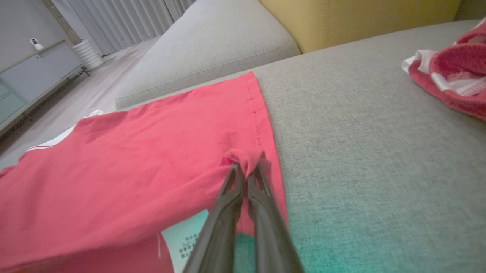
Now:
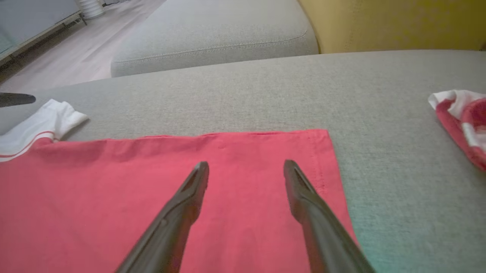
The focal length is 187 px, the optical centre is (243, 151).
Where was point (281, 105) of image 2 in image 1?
[269, 98]
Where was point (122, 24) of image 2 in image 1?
[121, 69]
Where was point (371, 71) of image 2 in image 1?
[347, 56]
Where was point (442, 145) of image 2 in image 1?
[420, 100]
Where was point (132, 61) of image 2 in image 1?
[134, 95]
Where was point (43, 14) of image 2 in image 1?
[49, 72]
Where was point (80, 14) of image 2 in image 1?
[82, 67]
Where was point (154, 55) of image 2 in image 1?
[153, 86]
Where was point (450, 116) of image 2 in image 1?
[422, 74]
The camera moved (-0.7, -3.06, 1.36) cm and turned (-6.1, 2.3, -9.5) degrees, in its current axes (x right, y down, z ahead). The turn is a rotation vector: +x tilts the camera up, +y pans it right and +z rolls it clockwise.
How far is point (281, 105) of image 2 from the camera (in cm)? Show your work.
Match in image 1: (269, 98)
Lens distortion: small
With the camera's turn undone = (269, 98) rotated by (6.1, -2.3, 9.5) degrees = (273, 81)
Disparity in y = 81 - 105 = -24 px
Pixels from centre = 81 - 151 = -70 px
Depth = (focal length * move down - pixels from centre * move ahead) / disparity = (187 * (-3.06) - (-70) * 1.36) / (-24) = (-572.22 - (-95.2)) / (-24) = -477.02 / (-24) = 19.9 cm
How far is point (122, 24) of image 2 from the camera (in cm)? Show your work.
Match in image 1: (121, 69)
Lens distortion: small
With the camera's turn undone = (121, 69) rotated by (6.1, -2.3, 9.5) degrees = (120, 19)
Disparity in y = 19 - 24 = -5 px, too small to triangulate
Depth ≈ 202.6 cm
